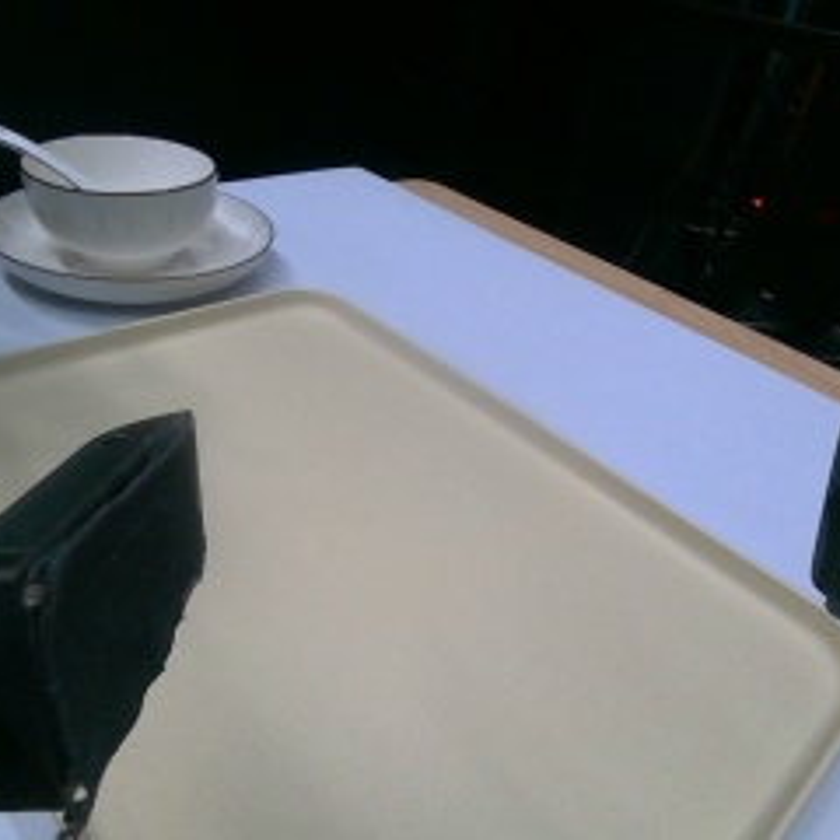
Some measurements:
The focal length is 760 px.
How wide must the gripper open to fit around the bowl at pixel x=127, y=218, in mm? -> Approximately 105 mm.
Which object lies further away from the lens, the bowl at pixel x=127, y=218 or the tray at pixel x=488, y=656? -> The bowl is further away.
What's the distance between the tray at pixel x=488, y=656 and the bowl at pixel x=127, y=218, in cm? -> I get 32.5 cm.
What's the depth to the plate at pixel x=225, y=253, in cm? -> It's 51.5 cm away.
